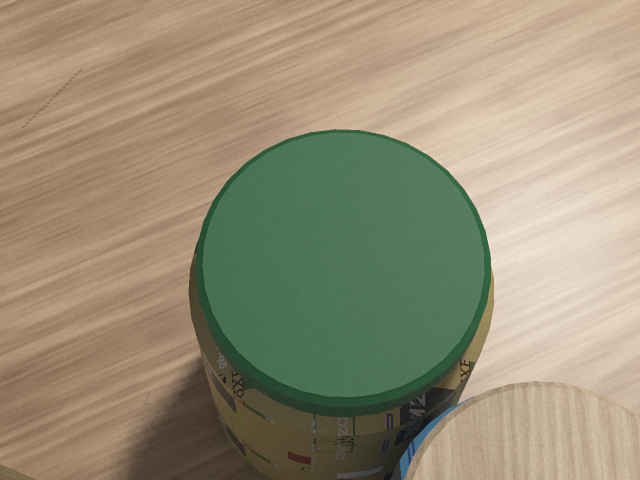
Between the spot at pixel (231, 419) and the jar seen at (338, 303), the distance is seven centimetres.
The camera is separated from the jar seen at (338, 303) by thirty-two centimetres.
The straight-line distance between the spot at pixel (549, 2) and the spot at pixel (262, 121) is twelve centimetres.
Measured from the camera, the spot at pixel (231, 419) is thirty-eight centimetres away.
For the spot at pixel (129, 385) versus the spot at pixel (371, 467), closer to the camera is the spot at pixel (371, 467).
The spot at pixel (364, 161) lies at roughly thirty-four centimetres from the camera.
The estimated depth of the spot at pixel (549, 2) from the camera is forty-nine centimetres.
